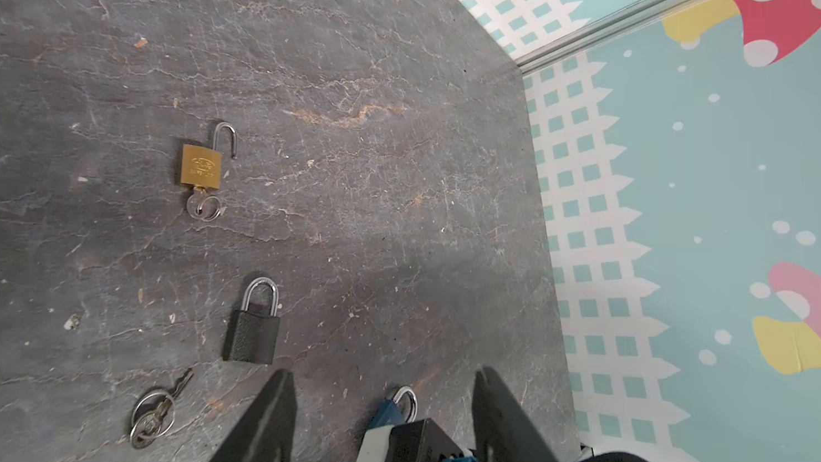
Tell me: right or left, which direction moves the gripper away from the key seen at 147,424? Right
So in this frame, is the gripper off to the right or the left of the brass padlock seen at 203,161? Right
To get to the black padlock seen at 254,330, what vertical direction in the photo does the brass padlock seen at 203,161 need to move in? Down
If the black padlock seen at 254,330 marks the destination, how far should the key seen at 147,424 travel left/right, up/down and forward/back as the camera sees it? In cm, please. 4.1 centimetres right, then 2.9 centimetres up, then 4.5 centimetres forward
